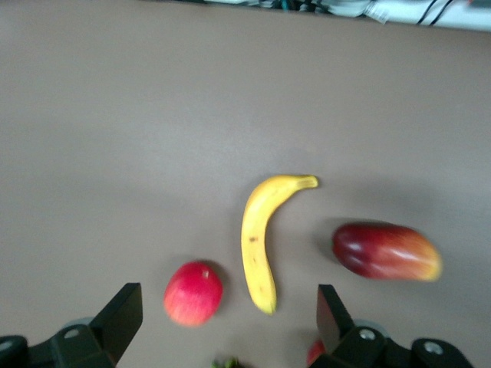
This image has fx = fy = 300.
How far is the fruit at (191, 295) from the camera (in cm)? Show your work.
True span ≈ 7.8 cm
Opposite edges: (169, 317), (214, 273)
Apparent span = √((214 - 169)² + (317 - 273)²) = 63 px
Distance = focal length · true span / apparent span = 300 · 7.8 / 63 = 37.1 cm
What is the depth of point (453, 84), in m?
0.352
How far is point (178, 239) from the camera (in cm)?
43.5
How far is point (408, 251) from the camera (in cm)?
32.7
